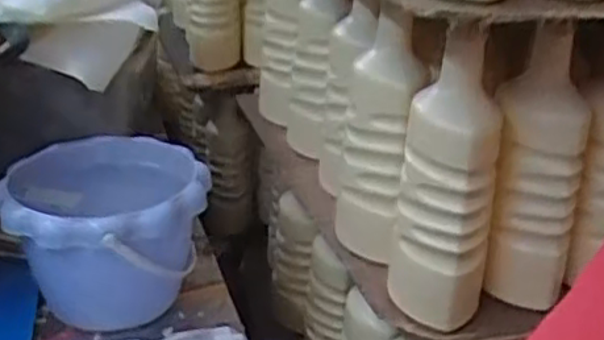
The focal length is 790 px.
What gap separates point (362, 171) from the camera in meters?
0.709

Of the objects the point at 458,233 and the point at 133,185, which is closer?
the point at 458,233

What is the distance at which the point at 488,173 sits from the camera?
0.580m

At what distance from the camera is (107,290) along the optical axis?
0.592m

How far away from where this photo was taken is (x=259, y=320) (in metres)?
1.121

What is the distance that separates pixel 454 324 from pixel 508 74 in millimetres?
212

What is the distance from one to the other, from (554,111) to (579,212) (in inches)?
3.56

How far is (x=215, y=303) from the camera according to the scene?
26.31 inches

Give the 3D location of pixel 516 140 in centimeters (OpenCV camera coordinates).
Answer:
(15.9, -2.2, 58.4)

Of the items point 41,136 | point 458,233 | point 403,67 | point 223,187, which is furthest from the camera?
point 223,187

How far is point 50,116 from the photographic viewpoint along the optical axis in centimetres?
81.8

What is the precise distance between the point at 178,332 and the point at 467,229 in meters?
0.237

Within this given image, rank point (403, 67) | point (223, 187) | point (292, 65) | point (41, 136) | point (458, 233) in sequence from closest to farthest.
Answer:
point (458, 233), point (403, 67), point (41, 136), point (292, 65), point (223, 187)

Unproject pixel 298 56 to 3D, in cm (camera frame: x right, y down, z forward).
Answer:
(-0.5, -14.1, 98.0)

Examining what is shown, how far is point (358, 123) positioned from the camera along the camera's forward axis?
691mm

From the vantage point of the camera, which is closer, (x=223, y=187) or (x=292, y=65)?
(x=292, y=65)

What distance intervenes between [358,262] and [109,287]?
247 millimetres

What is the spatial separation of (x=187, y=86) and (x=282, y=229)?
0.401m

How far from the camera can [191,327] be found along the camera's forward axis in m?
0.619

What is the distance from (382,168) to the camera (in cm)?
69.3

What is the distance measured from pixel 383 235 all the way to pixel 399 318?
0.285 feet

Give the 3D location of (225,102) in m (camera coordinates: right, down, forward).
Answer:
(-0.126, -0.112, 1.313)

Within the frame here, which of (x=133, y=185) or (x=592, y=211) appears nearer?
(x=592, y=211)
